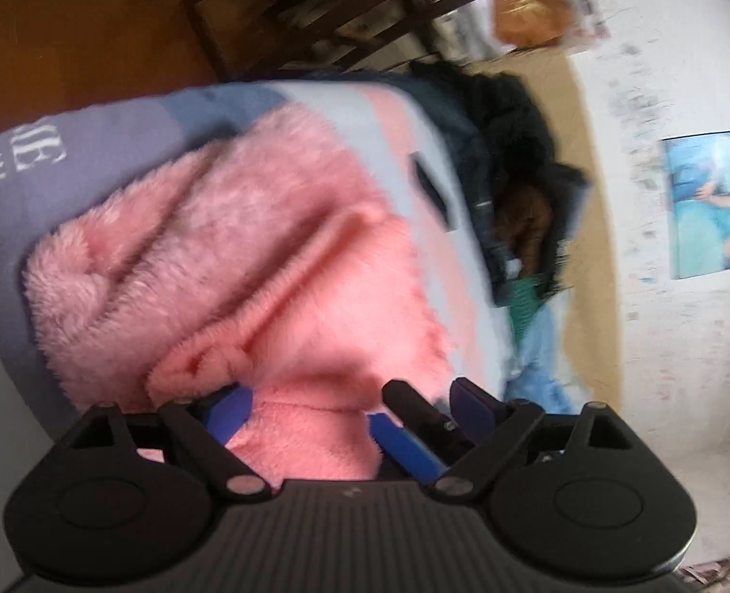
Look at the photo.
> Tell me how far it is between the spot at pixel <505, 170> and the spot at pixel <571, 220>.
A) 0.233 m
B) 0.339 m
A
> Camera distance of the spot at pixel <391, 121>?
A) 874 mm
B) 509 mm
B
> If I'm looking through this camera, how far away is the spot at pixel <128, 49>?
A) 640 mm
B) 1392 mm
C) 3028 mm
A
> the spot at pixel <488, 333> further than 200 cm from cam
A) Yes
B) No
B
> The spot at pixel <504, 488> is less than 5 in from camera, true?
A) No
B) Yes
B
